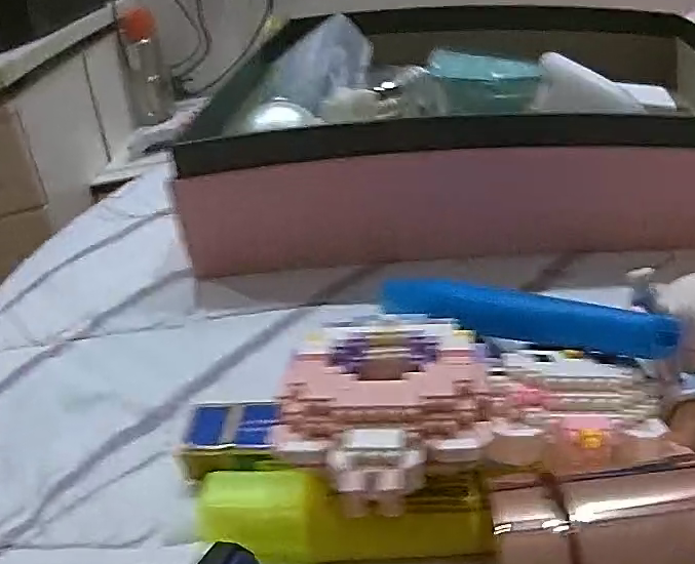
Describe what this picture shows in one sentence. A cluttered table holds an open pink box with a dark rim full of assorted items, with a pink and white toy made of tiny blocks, a long blue object and other colourful things in front of it.
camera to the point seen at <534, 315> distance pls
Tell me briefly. Maybe 163 mm.
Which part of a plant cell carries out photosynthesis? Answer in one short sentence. The chloroplast carries out photosynthesis.
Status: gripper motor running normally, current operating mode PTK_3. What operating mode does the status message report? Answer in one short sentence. The reported operating mode is PTK_3.
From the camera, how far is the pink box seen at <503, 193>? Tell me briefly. I'd say 232 mm.
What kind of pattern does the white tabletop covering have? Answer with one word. Marbled
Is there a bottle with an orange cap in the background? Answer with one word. Yes
